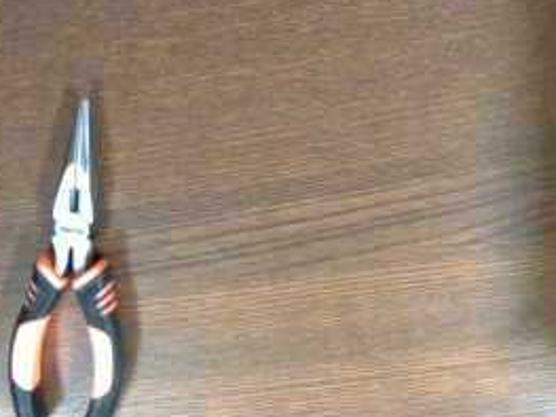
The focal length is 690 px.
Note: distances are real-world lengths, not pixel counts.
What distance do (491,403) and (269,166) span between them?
16.1 centimetres

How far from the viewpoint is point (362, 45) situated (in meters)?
0.307

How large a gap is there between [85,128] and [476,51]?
182mm

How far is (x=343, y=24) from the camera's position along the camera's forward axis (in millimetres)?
306

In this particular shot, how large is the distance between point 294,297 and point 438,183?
3.46 inches

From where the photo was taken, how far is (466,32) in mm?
303

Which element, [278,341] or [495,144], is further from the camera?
[278,341]

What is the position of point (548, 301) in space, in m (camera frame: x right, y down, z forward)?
(0.131, 0.045, 0.328)

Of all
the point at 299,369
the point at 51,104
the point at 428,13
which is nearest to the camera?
the point at 428,13

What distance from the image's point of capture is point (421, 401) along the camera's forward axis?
13.53 inches

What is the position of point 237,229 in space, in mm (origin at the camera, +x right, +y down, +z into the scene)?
(-19, 10, 330)

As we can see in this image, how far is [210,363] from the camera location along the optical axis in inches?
13.63

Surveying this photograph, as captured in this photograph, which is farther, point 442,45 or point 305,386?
point 305,386

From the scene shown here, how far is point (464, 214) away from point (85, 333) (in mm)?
193

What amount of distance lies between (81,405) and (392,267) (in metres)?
0.171

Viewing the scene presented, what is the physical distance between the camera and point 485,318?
13.06 inches

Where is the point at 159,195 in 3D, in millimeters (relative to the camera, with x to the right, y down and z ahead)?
(-56, -6, 329)

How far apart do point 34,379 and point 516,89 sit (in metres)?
0.265

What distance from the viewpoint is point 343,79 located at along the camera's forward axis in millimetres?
311

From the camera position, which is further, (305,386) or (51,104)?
(305,386)

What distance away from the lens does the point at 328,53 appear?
309mm

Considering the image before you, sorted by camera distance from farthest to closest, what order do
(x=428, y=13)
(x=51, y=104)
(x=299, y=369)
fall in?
(x=299, y=369) > (x=51, y=104) > (x=428, y=13)

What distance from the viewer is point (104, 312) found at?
327 millimetres
